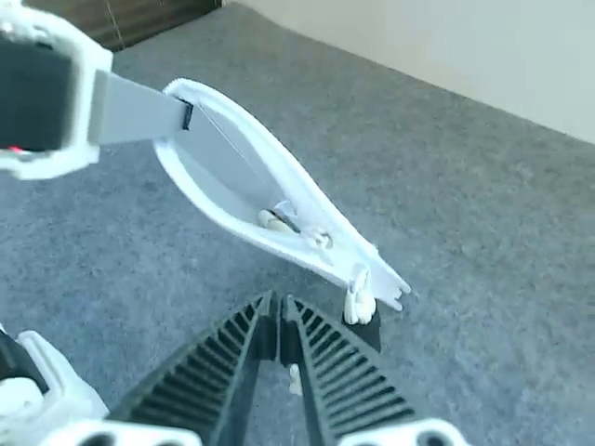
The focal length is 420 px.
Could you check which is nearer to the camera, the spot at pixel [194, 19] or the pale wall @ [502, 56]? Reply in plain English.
In the comparison between the spot at pixel [194, 19] and the pale wall @ [502, 56], the closer to the camera is the pale wall @ [502, 56].
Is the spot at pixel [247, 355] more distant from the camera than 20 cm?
Nope.
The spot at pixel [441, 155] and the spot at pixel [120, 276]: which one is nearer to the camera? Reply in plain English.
Measured from the camera, the closer of the spot at pixel [441, 155] and the spot at pixel [120, 276] is the spot at pixel [120, 276].
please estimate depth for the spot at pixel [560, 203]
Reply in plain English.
The spot at pixel [560, 203] is at a depth of 40.3 cm.
